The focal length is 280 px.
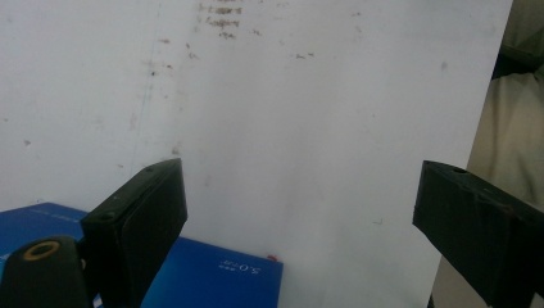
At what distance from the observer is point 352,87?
0.244 metres

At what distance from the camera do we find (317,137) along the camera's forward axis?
250 millimetres

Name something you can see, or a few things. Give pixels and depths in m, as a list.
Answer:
- blue carton [205,275]: 0.213 m

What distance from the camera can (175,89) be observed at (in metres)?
0.260

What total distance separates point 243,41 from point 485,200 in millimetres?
230

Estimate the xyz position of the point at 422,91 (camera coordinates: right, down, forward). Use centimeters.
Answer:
(13.0, -5.4, 24.0)

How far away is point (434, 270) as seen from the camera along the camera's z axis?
9.72 inches

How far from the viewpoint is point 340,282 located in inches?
10.05

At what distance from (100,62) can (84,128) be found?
67 mm

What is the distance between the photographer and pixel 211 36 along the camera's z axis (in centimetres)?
25.4

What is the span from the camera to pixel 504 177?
0.349 metres

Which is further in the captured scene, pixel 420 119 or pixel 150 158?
pixel 150 158

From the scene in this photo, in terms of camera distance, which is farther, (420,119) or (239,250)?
(239,250)

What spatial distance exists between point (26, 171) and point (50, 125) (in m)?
0.055

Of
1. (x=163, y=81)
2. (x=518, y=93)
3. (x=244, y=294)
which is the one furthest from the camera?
(x=518, y=93)

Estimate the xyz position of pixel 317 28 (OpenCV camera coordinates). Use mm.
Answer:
(40, -110, 244)

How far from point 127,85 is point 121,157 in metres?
0.069

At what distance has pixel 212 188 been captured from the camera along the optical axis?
262 millimetres
